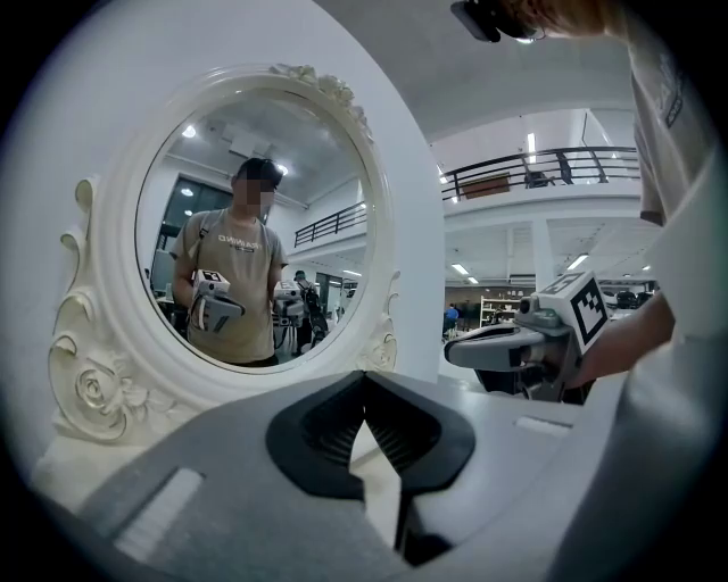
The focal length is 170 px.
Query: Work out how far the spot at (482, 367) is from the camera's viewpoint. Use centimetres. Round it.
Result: Approximately 15 centimetres.
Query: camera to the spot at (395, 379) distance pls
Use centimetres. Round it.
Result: Depth: 9 centimetres.
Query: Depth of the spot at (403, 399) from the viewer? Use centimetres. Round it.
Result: It's about 7 centimetres away.
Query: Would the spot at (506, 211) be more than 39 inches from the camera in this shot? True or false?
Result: true
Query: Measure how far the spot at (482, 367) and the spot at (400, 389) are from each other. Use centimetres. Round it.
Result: My estimate is 13 centimetres.
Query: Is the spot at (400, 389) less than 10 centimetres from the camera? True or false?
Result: true
